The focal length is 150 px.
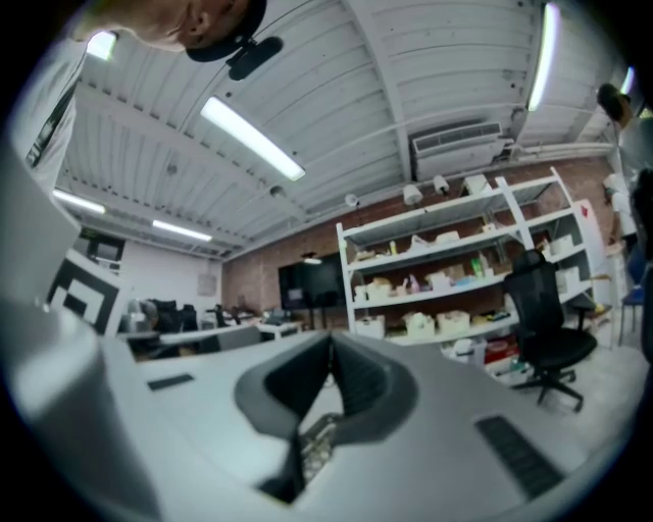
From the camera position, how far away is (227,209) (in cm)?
260.2

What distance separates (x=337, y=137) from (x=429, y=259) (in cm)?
193.6

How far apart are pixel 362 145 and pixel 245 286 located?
405.0cm

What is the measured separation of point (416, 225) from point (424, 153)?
0.933m

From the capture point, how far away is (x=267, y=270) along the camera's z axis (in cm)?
340.1

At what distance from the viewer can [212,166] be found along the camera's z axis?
1.466m

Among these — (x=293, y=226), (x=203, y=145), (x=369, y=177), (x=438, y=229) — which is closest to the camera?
(x=203, y=145)

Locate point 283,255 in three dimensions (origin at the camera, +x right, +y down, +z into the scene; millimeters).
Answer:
(-1017, -42, 3244)

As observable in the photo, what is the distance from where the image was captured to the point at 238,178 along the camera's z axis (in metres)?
1.757

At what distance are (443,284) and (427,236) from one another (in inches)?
37.38

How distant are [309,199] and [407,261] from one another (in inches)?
78.96

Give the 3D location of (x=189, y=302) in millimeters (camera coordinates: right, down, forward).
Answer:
(-4400, 1409, 3708)

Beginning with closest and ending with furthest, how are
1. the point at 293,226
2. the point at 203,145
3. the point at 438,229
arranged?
the point at 203,145 < the point at 438,229 < the point at 293,226

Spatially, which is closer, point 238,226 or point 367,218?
point 367,218

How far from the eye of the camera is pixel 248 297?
11.829 feet

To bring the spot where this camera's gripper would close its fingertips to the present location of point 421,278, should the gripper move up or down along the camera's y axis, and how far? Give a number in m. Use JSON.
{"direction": "down", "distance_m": 0.235}

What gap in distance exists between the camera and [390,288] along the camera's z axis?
5.264 feet

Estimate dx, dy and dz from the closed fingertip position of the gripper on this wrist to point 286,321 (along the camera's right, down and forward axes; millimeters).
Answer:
(-762, 1078, 2417)

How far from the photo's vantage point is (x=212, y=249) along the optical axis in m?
4.213

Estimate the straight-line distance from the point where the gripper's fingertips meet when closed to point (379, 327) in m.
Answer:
1.553

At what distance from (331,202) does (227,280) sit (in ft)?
13.277

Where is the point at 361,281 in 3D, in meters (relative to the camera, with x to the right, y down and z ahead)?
(0.465, 0.362, 2.212)

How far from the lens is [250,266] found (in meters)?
3.789

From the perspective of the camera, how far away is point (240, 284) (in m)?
3.889

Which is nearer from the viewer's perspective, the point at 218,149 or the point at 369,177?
the point at 218,149

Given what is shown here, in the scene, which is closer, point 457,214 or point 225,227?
point 457,214

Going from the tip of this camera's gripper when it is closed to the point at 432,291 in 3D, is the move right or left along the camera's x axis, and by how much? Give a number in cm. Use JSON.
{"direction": "right", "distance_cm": 103.4}
